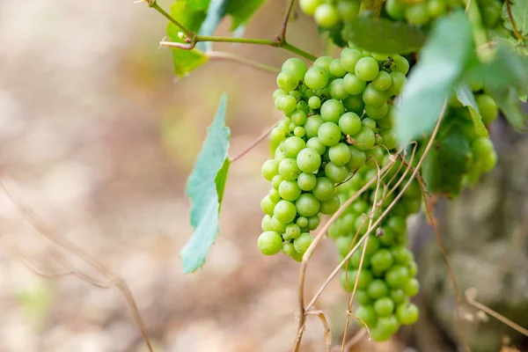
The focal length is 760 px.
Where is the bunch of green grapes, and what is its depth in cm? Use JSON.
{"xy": [325, 140], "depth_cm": 36.5}
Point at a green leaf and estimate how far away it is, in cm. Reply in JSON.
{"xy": [207, 191], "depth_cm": 46.8}
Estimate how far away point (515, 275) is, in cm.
57.7
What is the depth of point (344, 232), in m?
0.456
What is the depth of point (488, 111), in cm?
43.0
